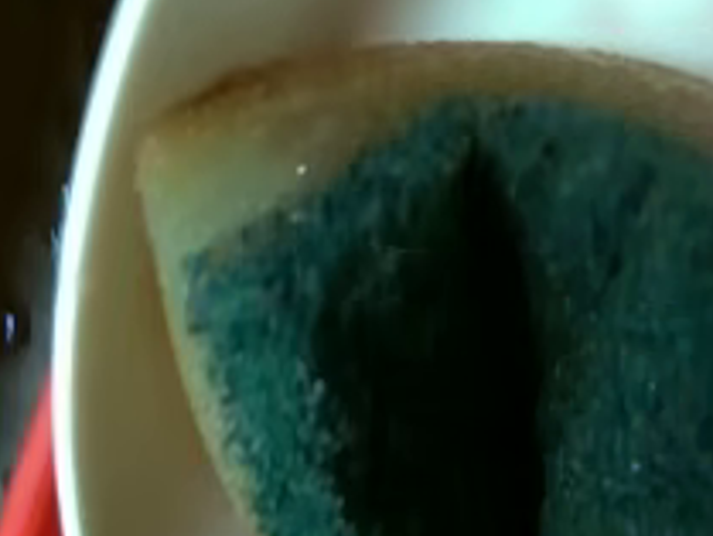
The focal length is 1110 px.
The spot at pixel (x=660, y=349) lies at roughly 6.9 centimetres from the camera.
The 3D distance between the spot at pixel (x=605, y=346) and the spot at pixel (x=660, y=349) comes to 0.3 centimetres.
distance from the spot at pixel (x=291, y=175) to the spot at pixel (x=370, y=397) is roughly 1.6 centimetres
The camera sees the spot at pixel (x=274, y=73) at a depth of 9.1 centimetres.
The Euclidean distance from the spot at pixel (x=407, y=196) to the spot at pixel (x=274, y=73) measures 2.5 centimetres.
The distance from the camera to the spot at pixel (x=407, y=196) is 7.1 centimetres.
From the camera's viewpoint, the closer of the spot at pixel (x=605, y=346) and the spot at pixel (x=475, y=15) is the spot at pixel (x=605, y=346).
